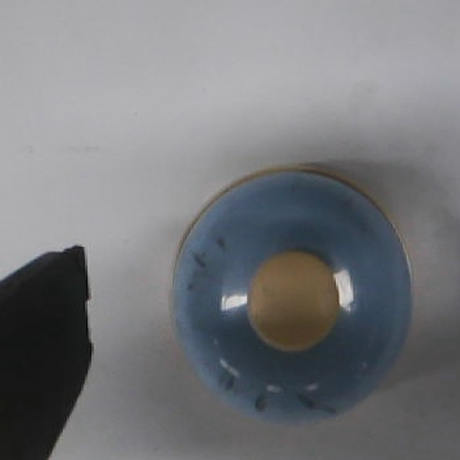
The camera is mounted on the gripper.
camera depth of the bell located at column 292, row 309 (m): 0.140
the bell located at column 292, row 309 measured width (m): 0.056
